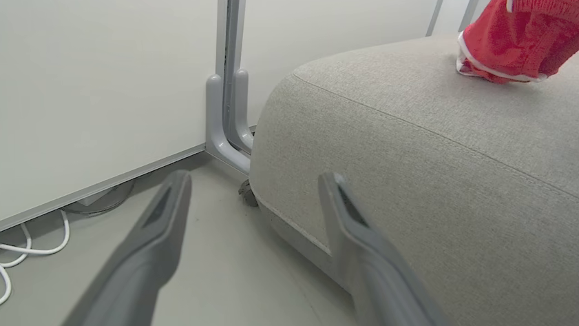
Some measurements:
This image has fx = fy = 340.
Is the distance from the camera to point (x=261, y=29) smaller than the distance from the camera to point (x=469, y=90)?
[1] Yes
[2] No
2
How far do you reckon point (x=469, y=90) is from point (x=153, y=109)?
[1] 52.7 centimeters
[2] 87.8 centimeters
1
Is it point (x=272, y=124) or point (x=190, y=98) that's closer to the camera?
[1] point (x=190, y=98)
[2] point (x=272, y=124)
2
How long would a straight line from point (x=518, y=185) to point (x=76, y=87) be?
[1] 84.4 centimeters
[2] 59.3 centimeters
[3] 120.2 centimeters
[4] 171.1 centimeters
2
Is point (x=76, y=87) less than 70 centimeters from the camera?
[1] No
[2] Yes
2
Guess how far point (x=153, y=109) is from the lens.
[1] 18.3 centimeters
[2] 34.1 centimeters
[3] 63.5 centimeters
3
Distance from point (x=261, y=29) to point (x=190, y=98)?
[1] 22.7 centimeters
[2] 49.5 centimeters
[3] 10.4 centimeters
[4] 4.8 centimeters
1
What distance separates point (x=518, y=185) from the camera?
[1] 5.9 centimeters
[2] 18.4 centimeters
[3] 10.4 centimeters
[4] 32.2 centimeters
4
